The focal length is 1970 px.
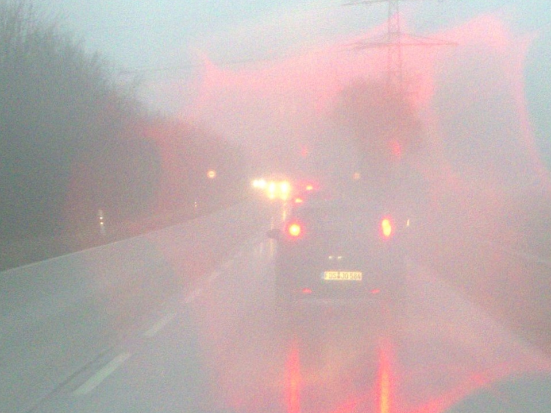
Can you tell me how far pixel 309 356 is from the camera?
23.8 meters

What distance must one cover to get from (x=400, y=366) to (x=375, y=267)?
4.00 feet

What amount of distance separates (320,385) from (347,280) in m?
1.30

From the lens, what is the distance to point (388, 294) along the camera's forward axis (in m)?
23.7

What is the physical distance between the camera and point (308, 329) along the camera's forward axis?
23626 millimetres

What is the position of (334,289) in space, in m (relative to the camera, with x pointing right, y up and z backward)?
(0.71, -0.99, -23.65)

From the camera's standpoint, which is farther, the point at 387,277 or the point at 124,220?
the point at 124,220

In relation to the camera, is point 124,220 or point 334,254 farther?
point 124,220

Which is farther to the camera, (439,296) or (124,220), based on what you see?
(124,220)

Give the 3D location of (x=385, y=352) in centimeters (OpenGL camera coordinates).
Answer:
(133, -175, -2366)

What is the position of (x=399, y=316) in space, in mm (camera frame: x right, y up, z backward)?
(1495, -1317, -23697)

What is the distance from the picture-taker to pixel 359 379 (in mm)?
23621

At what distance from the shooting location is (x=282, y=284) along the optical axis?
77.5 ft

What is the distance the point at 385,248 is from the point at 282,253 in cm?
125

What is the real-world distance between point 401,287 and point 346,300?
685 millimetres

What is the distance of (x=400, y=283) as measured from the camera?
77.8 feet

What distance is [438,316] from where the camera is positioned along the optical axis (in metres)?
23.8

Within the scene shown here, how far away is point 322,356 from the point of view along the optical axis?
932 inches

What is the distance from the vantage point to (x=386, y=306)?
2369 cm

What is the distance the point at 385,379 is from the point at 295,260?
1788 millimetres

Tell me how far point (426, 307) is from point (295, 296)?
1.59 m
